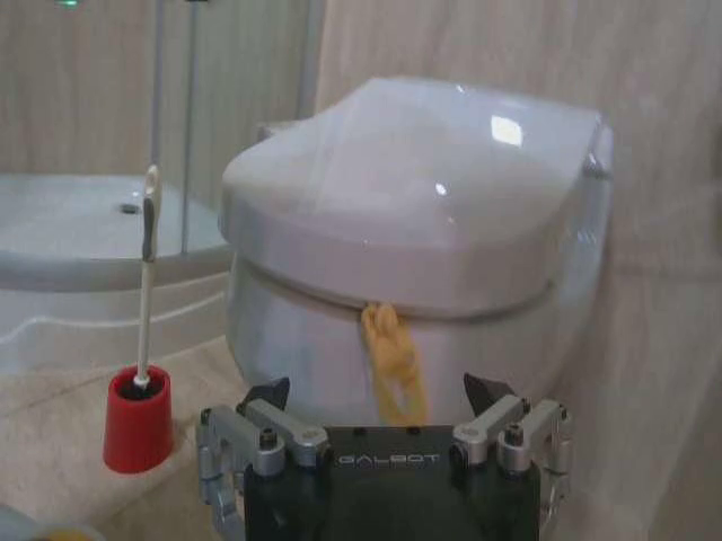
- camera depth of the spot at (529, 291): 0.350 metres
- the spot at (167, 352) observed depth: 0.802 metres
- viewer distance to the spot at (628, 450): 0.730 metres
- depth to the spot at (644, 142): 0.723 metres
- range to the spot at (192, 355): 0.813 metres
- the spot at (87, 362) depth value: 0.723 metres
- the spot at (657, 336) depth: 0.701 metres
